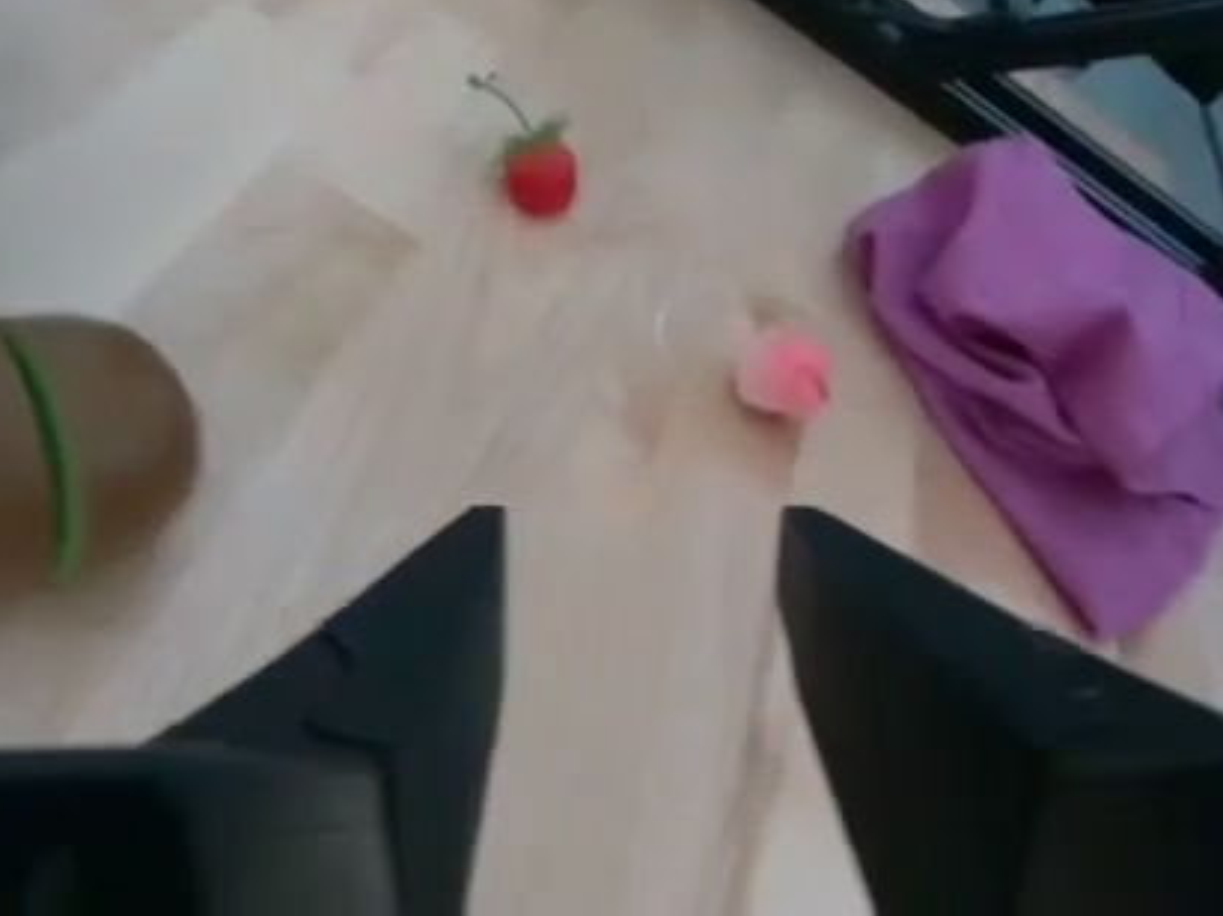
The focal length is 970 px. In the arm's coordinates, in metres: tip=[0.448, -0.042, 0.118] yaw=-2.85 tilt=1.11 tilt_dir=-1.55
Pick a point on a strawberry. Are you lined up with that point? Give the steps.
Strawberry: at (540, 159)
Where the gripper would land if lowered vertically: (335, 824)
Offset right in the image ≈ 0.029 m
Offset up in the image ≈ 0.201 m
Image right, in the arm's axes = (cos(yaw), sin(yaw)) = (cos(-2.85), sin(-2.85)) = (-0.958, -0.287)
Image up, in the arm's axes = (-sin(yaw), cos(yaw)) = (0.287, -0.958)
Move = offset right * image right + offset up * image up = 0.029 * (-0.958, -0.287) + 0.201 * (0.287, -0.958) = (0.030, -0.201) m
New position = tip + move = (0.448, -0.042) + (0.030, -0.201) = (0.478, -0.243) m
Length of the move = sqrt(0.030^2 + (-0.201)^2) = 0.203 m
Lined up (within 0.02 m)? 0.203 >= 0.02, so no
